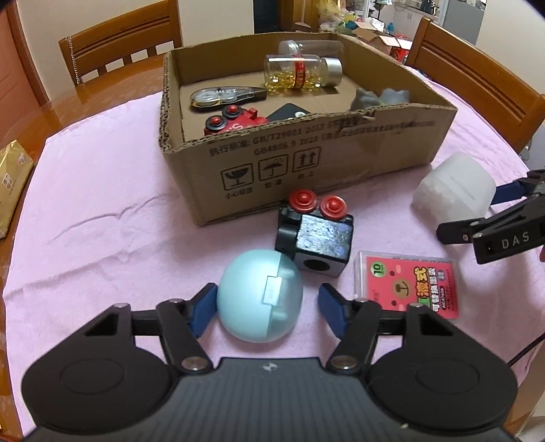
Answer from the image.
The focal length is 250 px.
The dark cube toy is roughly 48 millimetres across.
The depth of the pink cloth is 186 millimetres.
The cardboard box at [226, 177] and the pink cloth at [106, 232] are 122 millimetres apart.
